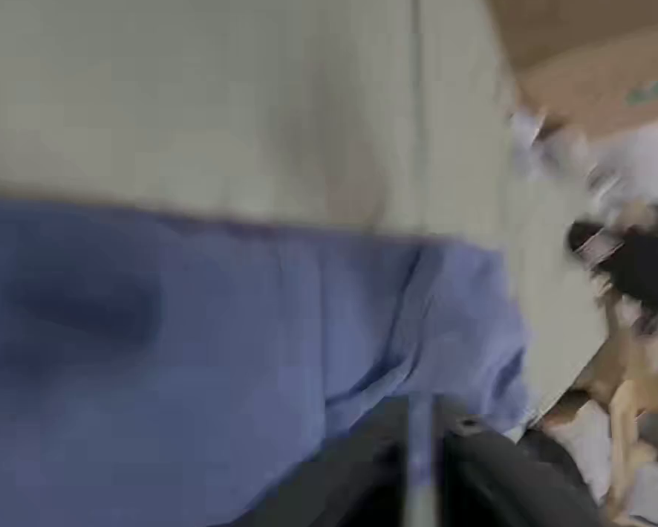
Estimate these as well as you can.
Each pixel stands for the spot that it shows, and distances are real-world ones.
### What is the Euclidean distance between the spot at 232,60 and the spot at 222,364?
15.8 cm

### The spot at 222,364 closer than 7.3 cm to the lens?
No.

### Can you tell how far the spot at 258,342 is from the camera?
Its depth is about 19.6 cm.

